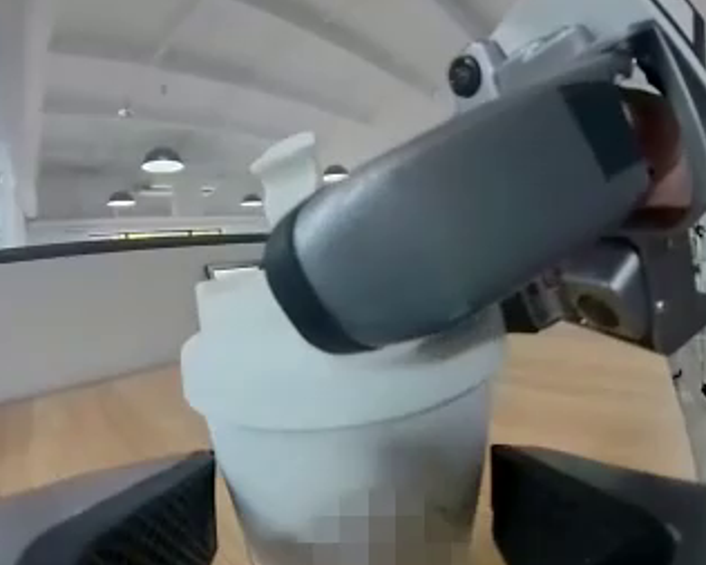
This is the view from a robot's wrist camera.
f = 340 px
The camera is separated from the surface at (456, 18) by 3609 mm.
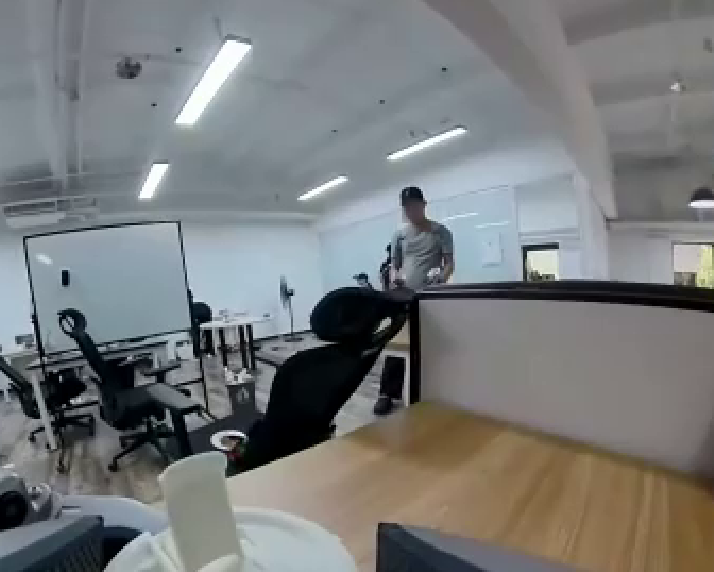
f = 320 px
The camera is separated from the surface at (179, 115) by 2703 mm.
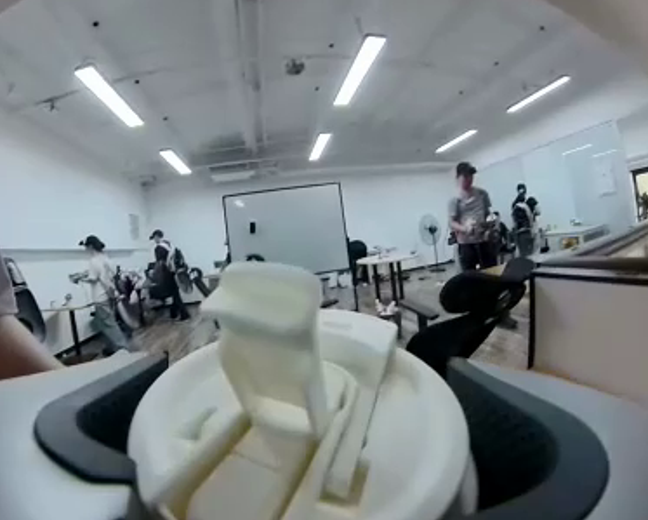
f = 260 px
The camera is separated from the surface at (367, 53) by 2043 mm.
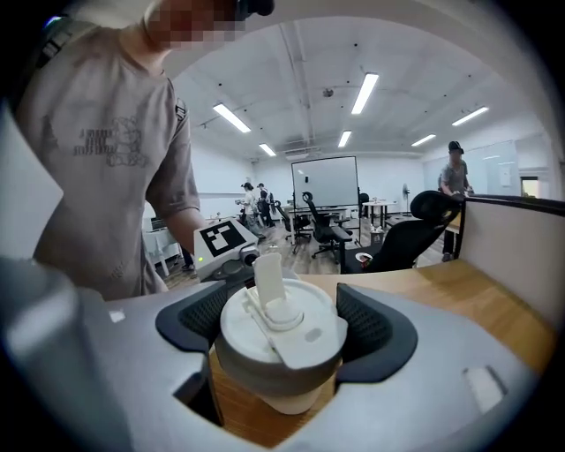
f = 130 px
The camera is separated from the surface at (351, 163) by 2169 mm.
